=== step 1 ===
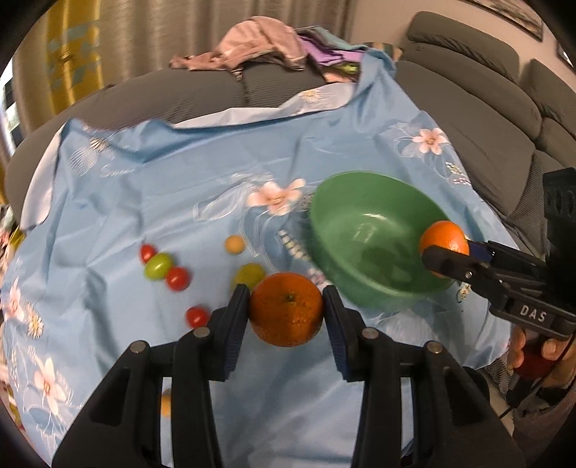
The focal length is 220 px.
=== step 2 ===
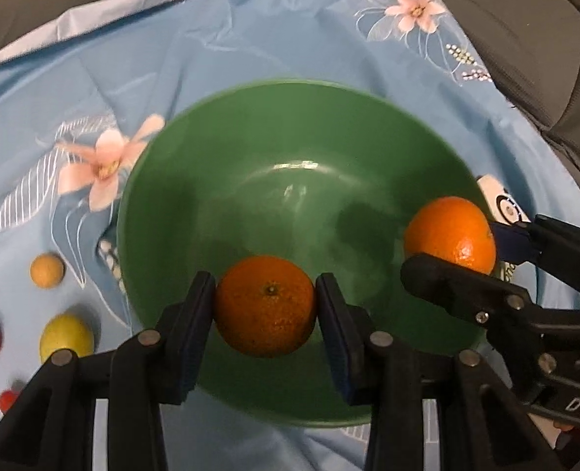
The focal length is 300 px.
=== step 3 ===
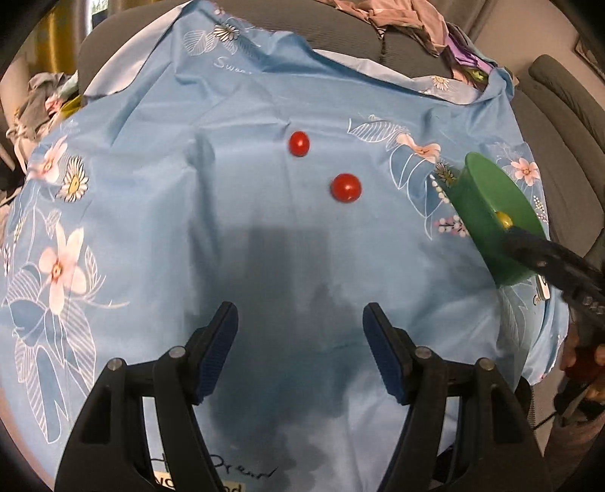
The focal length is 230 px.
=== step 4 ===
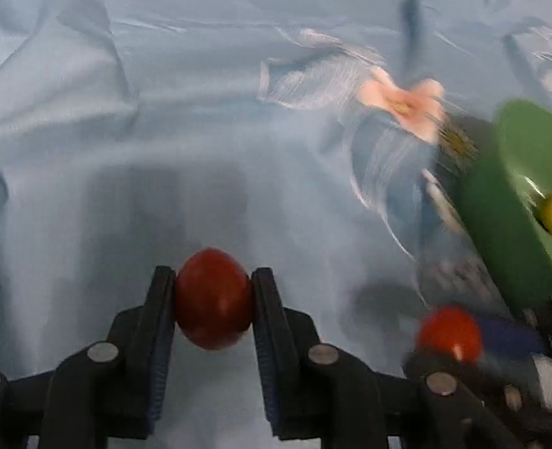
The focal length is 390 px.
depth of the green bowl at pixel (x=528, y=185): 32cm
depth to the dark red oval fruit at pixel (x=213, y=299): 11cm
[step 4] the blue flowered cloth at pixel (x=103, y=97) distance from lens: 20cm
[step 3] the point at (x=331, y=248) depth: 21cm
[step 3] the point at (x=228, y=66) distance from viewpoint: 35cm
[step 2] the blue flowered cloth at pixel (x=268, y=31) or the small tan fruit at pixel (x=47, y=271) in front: The small tan fruit
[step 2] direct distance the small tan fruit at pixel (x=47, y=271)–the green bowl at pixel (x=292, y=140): 21cm
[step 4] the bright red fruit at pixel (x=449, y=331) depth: 15cm
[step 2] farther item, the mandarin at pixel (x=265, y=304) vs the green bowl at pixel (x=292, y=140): The green bowl
